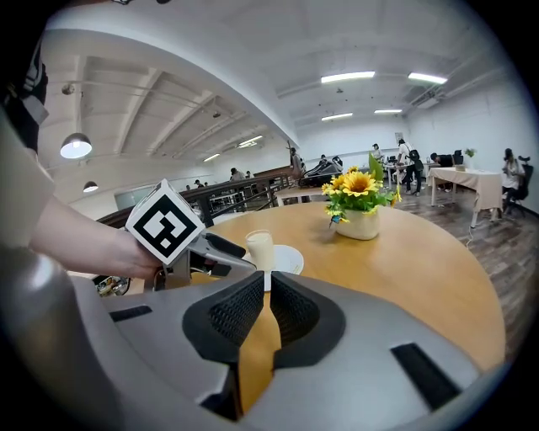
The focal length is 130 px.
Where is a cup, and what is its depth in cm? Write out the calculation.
Pixel: (258, 240)
Endpoints: (250, 253), (273, 248)
Span in pixels = √((273 - 250)² + (253 - 248)²) = 24 px
Real span ≈ 4.7 cm
Depth = focal length × real span / span in pixels = 130 × 4.7 / 24 = 25.5 cm
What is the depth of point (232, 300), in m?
0.065
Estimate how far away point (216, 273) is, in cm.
16.7
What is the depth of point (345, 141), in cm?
491.1
